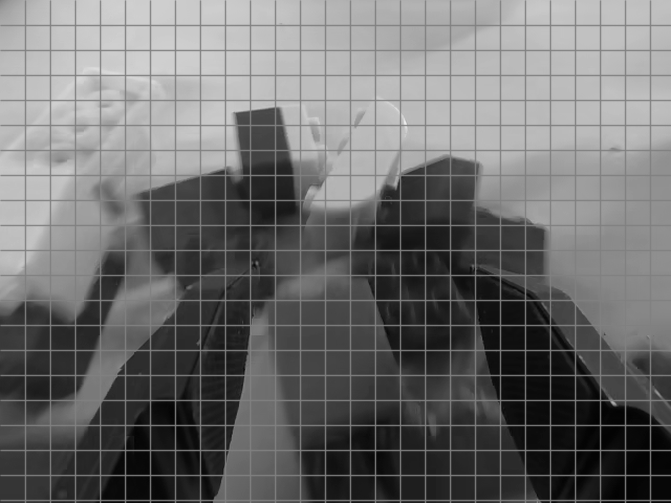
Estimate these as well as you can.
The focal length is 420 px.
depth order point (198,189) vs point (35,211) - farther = point (198,189)
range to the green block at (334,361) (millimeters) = 112
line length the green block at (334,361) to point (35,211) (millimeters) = 99
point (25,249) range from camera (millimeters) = 115
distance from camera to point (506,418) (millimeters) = 82
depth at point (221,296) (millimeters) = 75
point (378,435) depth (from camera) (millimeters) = 106
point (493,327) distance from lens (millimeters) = 91
